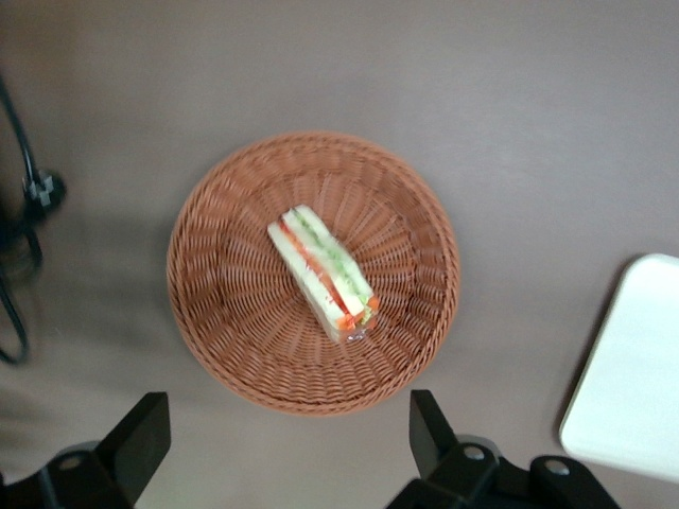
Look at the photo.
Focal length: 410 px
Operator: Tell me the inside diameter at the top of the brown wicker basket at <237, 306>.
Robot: 27.3 centimetres
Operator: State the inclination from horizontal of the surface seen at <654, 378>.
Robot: 1°
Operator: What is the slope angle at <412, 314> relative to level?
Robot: 57°
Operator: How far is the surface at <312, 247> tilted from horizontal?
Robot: 37°
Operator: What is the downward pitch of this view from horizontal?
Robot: 79°
